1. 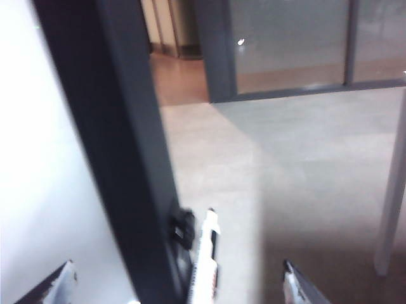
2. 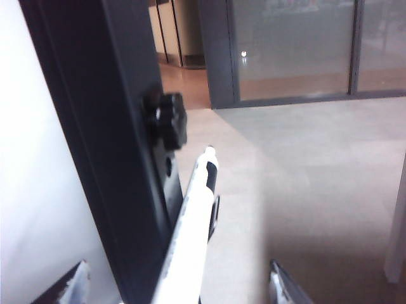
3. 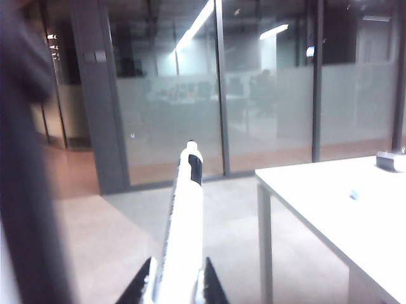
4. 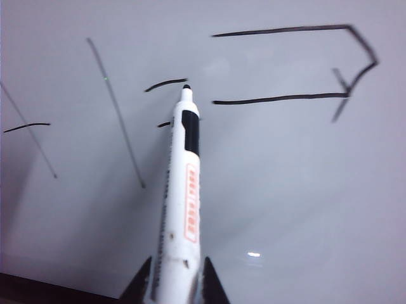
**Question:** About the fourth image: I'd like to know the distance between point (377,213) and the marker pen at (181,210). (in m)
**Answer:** 0.16m

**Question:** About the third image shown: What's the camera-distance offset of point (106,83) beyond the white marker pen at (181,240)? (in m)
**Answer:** 2.79m

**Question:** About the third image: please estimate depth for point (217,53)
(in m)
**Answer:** 3.03m

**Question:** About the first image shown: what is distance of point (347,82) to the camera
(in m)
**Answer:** 2.90m

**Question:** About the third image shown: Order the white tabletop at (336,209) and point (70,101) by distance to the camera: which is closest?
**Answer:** The white tabletop at (336,209)

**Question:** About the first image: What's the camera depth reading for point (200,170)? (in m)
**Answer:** 2.03m

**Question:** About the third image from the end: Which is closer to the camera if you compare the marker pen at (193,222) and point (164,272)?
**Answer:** Point (164,272)

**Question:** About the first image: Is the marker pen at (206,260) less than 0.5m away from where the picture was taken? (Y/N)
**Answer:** Y

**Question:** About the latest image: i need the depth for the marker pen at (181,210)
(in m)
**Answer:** 0.11m

